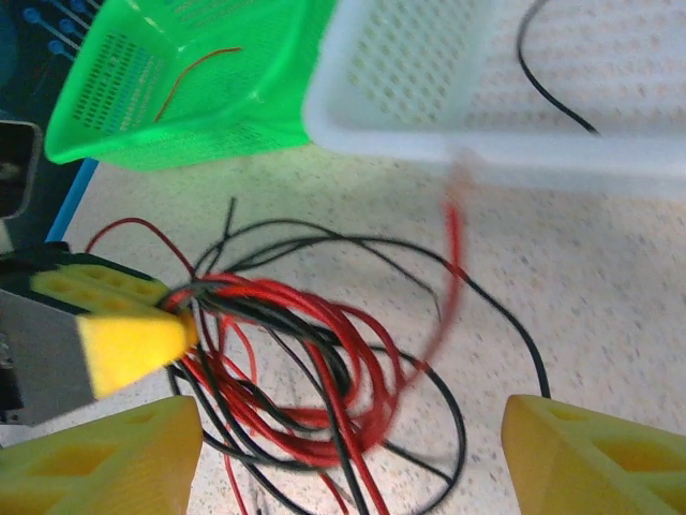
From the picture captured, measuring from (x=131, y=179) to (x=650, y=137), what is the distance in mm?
554

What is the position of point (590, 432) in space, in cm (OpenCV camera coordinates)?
(4.2, 2.9, 7.1)

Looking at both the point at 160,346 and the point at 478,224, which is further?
the point at 478,224

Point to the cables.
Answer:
[312,355]

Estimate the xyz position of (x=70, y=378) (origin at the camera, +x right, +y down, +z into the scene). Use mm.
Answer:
(-103, 44, 156)

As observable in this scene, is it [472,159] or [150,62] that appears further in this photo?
[150,62]

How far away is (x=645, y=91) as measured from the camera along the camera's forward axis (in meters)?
0.232

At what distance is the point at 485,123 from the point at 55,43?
654 millimetres

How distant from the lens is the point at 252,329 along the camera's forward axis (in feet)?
1.114

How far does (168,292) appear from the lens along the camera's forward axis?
6.88 inches

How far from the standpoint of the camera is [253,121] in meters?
0.320

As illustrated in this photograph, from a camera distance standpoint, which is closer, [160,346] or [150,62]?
[160,346]

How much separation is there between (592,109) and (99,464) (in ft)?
0.933

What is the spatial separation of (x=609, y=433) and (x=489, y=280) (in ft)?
0.607

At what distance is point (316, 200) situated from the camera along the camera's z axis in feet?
1.144

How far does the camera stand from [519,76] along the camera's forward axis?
0.277 m

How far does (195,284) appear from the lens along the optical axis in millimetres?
165

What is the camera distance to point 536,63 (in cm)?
27.3
